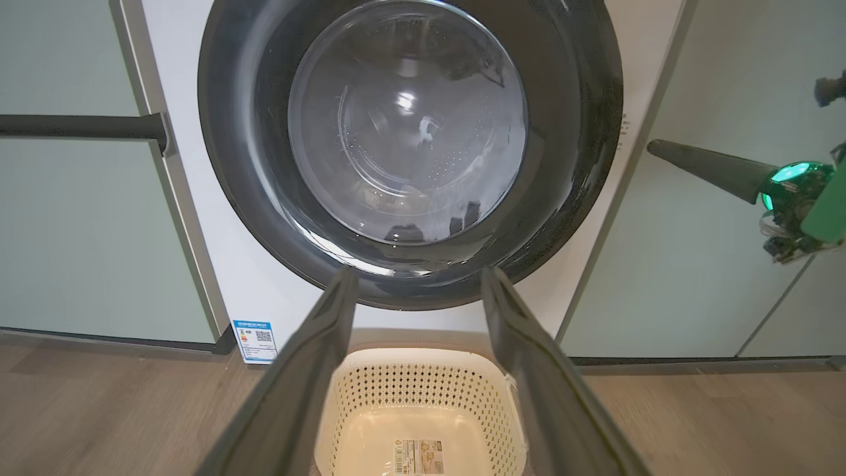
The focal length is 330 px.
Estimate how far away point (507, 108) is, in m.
0.386
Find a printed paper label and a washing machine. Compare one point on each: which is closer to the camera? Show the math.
Printed paper label: at (418, 455), depth ≈ 50.8 cm
Washing machine: at (400, 141), depth ≈ 42.5 cm
Compare the depths: 42.5 < 50.8
Closer: washing machine
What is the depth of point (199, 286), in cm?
51.2
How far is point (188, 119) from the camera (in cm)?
39.0
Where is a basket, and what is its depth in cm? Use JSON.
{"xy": [421, 418], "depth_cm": 55.8}
